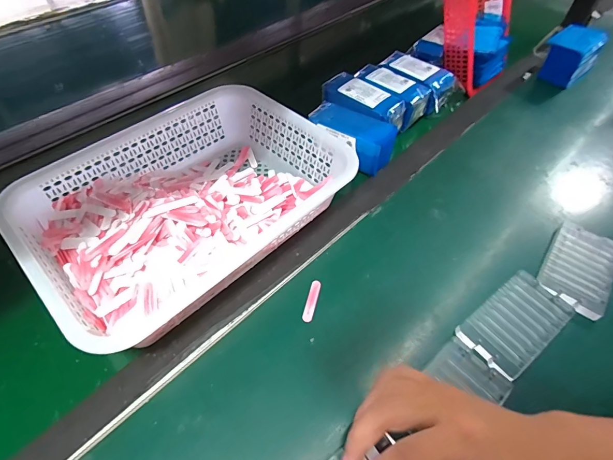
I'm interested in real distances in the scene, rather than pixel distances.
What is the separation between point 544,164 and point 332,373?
1.523 feet

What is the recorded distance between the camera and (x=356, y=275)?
43.0 centimetres

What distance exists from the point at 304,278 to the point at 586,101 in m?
0.711

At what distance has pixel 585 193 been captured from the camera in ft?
1.734

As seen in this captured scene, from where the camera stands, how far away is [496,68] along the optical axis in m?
0.689

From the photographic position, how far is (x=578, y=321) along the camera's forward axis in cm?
41.4

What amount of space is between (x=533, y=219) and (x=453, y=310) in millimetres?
204

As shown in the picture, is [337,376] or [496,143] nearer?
[337,376]

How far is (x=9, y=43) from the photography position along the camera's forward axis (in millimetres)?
841

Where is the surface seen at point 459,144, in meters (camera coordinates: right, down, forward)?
(0.242, -0.135, 0.583)

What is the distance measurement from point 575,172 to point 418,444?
515mm

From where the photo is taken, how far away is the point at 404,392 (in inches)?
10.59

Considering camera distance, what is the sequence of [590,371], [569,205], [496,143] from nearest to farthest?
[590,371]
[569,205]
[496,143]

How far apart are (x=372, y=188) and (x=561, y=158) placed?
315mm

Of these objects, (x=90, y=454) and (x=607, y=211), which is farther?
(x=607, y=211)

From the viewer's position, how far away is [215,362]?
362mm

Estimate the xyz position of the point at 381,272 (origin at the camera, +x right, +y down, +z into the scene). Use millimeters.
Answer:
(89, 50, 432)

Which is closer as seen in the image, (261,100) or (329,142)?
(329,142)

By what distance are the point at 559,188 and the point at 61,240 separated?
65.8cm

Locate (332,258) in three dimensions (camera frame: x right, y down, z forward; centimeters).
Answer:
(3.1, 3.5, 44.7)

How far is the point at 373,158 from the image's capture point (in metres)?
0.522

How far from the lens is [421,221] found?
0.490 m

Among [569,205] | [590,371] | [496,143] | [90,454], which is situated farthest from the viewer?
[496,143]
